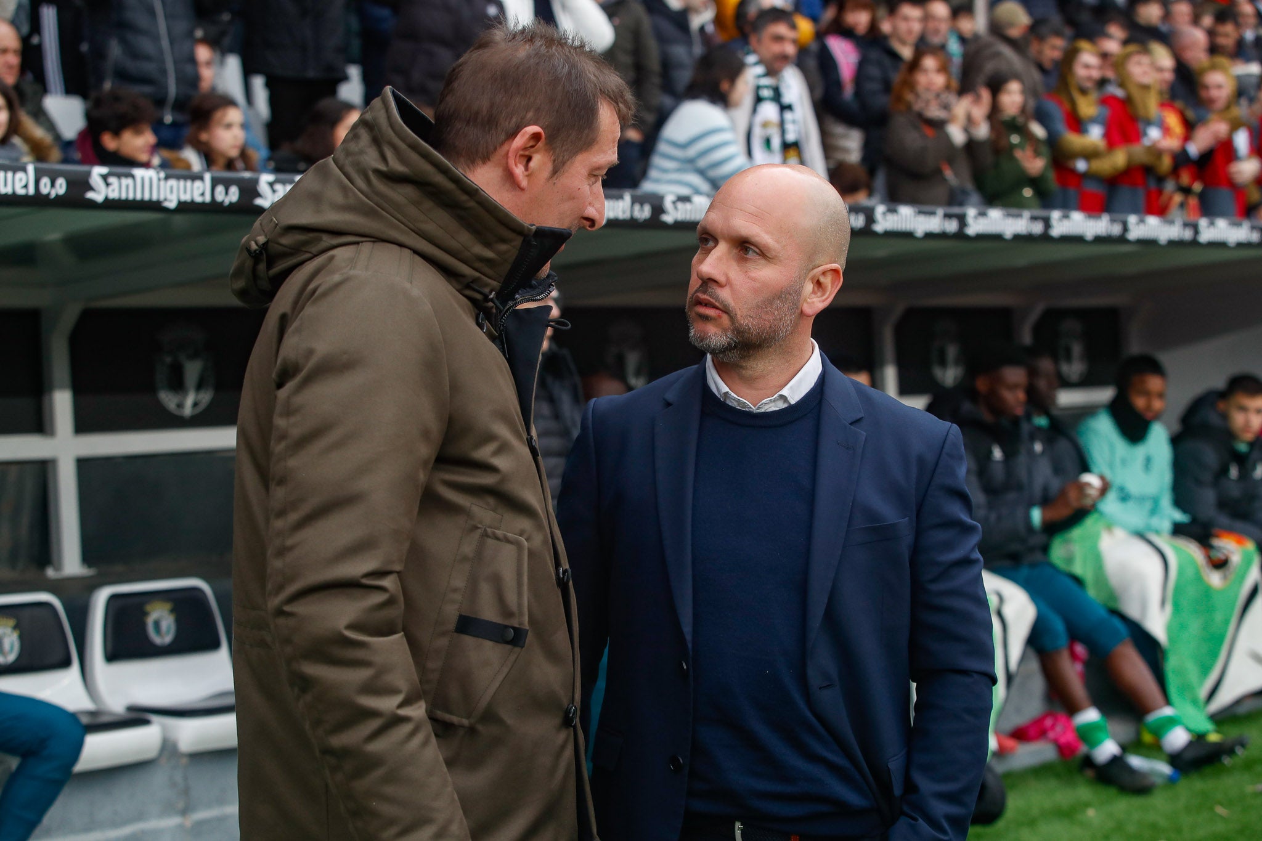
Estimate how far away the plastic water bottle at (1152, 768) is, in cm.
531.6
